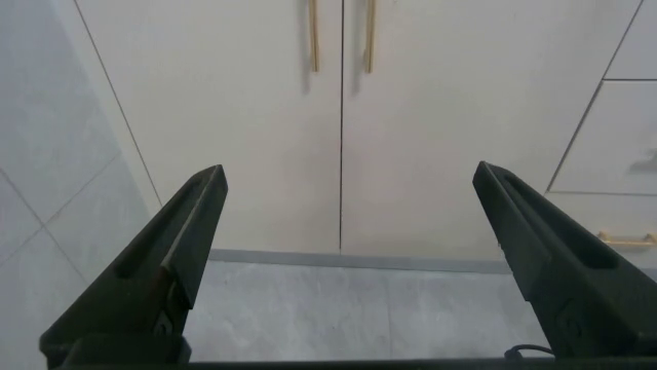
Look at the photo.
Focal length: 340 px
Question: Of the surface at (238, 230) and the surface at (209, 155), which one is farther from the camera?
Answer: surface at (238, 230)

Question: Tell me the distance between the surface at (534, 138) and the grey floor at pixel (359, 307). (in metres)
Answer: 0.503

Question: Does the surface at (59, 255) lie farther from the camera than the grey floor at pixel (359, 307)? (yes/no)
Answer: No.

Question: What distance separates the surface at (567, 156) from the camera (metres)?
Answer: 0.571

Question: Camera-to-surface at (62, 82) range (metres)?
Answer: 0.497

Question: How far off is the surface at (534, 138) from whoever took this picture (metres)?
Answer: 0.556

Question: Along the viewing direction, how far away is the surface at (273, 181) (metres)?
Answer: 0.642

